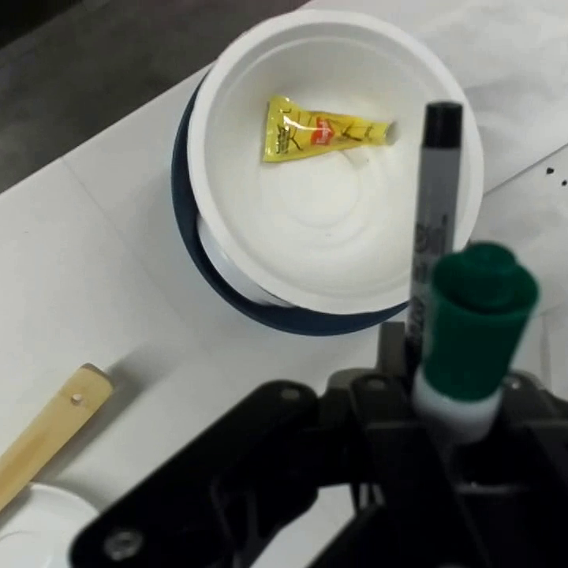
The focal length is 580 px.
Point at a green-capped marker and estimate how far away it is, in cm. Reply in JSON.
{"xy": [457, 344], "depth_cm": 10.1}
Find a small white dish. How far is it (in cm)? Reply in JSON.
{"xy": [26, 539], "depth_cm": 38.4}
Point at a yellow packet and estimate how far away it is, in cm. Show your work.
Pixel: (307, 132)
Opposite edges: (266, 127), (391, 143)
Size in pixels = √((391 - 266)² + (143 - 127)²) = 126 px
Actual size ≈ 8.0 cm
Distance from the camera = focal length · actual size / size in pixels = 580 · 8.0 / 126 = 36.8 cm
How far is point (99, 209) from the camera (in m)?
0.357
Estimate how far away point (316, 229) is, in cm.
36.5
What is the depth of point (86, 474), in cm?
39.1
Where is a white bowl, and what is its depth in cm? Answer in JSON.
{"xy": [310, 218], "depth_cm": 36.6}
